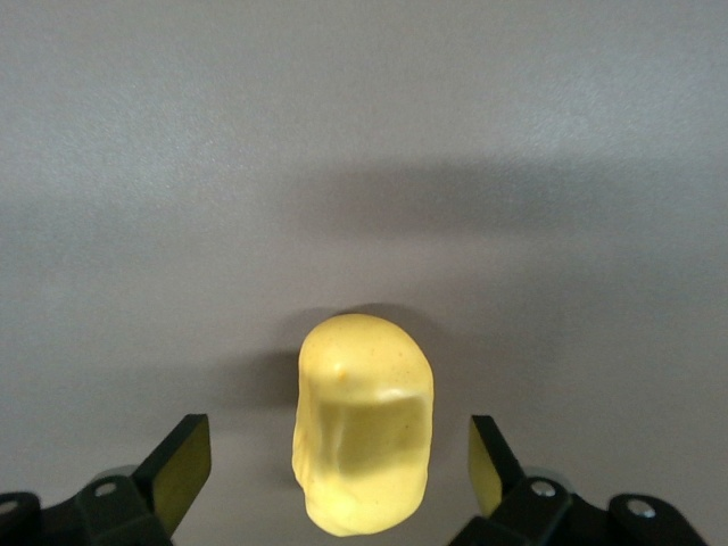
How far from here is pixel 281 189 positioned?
180 millimetres

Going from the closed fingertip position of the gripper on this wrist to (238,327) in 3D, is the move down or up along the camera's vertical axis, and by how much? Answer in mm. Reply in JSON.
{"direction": "up", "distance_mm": 41}

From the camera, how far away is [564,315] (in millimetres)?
196

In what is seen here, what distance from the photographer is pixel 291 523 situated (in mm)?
212

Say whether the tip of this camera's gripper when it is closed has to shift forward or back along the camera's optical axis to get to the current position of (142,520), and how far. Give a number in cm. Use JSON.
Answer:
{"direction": "back", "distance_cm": 7.5}

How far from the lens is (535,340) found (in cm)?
19.8

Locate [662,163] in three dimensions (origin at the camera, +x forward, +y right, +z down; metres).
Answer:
(0.183, 0.124, -0.048)

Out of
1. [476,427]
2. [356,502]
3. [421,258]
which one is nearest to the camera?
[476,427]

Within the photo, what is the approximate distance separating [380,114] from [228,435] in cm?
15.6

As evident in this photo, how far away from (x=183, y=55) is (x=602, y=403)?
234 mm

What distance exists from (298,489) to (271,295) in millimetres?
95

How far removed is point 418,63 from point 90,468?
22.9 cm

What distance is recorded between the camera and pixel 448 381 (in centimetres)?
20.0

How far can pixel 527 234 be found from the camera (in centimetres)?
18.8

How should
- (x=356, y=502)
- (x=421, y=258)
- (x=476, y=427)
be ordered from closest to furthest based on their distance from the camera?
(x=476, y=427) → (x=356, y=502) → (x=421, y=258)

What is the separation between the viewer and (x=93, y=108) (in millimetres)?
170

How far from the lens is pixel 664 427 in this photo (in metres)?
0.209

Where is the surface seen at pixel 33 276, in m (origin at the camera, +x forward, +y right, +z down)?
(0.183, -0.140, 0.000)

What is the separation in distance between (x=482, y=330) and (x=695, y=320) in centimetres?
9.8

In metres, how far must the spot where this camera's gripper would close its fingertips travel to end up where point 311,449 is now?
0.012

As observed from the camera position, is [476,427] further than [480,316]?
No

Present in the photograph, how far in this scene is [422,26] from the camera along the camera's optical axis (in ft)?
0.554

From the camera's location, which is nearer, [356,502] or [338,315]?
[356,502]

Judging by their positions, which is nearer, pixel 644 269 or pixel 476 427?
pixel 476 427

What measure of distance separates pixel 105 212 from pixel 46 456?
0.117m

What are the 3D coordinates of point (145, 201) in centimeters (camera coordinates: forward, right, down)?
(17.9, -9.1, -3.1)

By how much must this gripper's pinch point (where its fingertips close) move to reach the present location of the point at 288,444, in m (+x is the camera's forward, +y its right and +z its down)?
(0.039, -0.026, 0.015)
